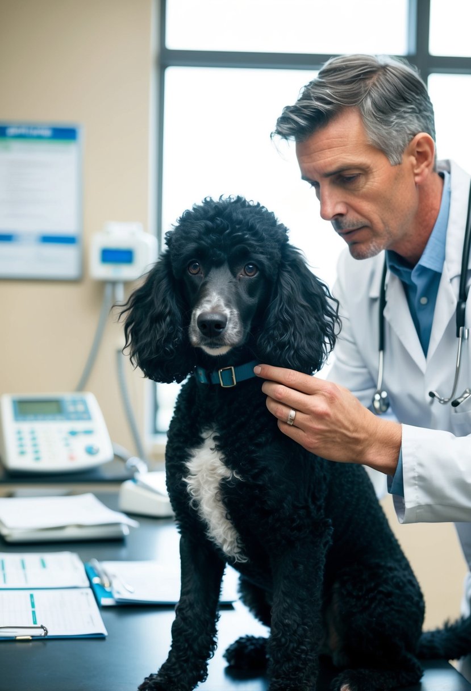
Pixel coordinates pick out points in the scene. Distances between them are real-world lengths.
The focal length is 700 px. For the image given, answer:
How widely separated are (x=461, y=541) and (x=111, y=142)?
1954mm

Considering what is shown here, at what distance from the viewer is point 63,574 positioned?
49.1 inches

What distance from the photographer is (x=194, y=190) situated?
9.75 feet

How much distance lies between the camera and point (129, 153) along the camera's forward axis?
8.79 feet

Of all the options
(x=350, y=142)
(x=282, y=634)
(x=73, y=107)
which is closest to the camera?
(x=282, y=634)

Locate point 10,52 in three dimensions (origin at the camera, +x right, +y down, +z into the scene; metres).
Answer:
(-0.84, -1.09, 2.62)

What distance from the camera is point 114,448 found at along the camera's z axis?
2.46 m

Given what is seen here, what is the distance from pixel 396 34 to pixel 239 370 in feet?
8.33

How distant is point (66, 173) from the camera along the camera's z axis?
268 centimetres

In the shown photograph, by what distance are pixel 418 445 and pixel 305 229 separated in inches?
77.7

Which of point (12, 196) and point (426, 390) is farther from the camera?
point (12, 196)

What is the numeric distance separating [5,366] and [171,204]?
951mm

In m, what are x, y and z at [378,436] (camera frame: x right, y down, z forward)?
(0.21, 0.13, 1.04)

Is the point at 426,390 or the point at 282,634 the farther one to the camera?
the point at 426,390

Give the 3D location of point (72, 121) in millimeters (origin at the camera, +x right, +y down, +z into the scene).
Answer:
(-616, -847, 2658)

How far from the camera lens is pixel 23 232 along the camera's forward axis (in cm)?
268

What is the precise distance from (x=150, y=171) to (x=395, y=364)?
1.63 m

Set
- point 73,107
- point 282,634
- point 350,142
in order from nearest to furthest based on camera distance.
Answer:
point 282,634 → point 350,142 → point 73,107

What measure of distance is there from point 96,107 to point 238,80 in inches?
25.5

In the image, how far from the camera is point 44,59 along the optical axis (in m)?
2.62

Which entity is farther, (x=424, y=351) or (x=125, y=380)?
(x=125, y=380)

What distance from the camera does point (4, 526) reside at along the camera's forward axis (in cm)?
146

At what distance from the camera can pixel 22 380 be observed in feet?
8.89
